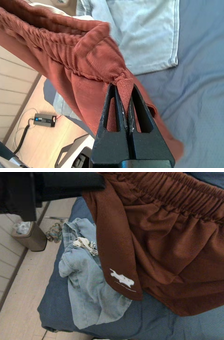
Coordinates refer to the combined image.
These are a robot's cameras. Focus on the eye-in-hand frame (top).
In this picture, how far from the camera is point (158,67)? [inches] 20.7 in
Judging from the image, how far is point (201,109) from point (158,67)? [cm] 18.9 cm
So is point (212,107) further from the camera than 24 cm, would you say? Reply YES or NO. YES
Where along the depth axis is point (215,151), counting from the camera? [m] 0.422 m
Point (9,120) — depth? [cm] 144.0 cm
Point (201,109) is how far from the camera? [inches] 18.0 in
